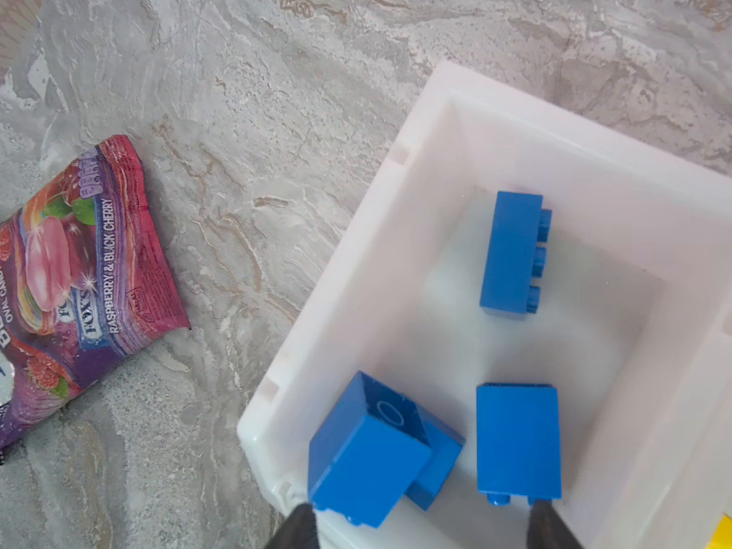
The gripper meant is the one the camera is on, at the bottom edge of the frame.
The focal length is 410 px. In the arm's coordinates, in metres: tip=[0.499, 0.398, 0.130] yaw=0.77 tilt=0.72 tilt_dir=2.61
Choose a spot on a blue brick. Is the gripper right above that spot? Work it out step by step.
Blue brick: at (516, 409)
Going straight down, the gripper lands at: (469, 459)
Gap right in the picture ≈ 0.023 m
Gap up in the picture ≈ 0.022 m
Picture right, in the arm's axes = (cos(yaw), sin(yaw)) = (cos(0.77), sin(0.77)) = (0.718, 0.696)
Picture up, in the arm's axes = (-sin(yaw), cos(yaw)) = (-0.696, 0.718)
Move = gap right × picture right + gap up × picture up = 0.023 × (0.718, 0.696) + 0.022 × (-0.696, 0.718) = (0.001, 0.032) m
New position = tip + move = (0.499, 0.398) + (0.001, 0.032) = (0.500, 0.430) m
Distance to move = √(0.001² + 0.032²) = 0.032 m
Lined up (within 0.02 m)? 0.032 ≥ 0.02, so no
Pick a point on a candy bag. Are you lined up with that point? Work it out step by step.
Candy bag: at (66, 284)
Going straight down, the gripper lands at: (469, 459)
Gap right in the picture ≈ -0.220 m
Gap up in the picture ≈ 0.082 m
Picture right, in the arm's axes = (cos(yaw), sin(yaw)) = (cos(0.77), sin(0.77)) = (0.718, 0.696)
Picture up, in the arm's axes = (-sin(yaw), cos(yaw)) = (-0.696, 0.718)
Move = gap right × picture right + gap up × picture up = -0.220 × (0.718, 0.696) + 0.082 × (-0.696, 0.718) = (-0.215, -0.094) m
New position = tip + move = (0.499, 0.398) + (-0.215, -0.094) = (0.284, 0.304) m
Distance to move = √((-0.215)² + (-0.094)²) = 0.235 m
Lined up (within 0.02 m)? 0.235 ≥ 0.02, so no
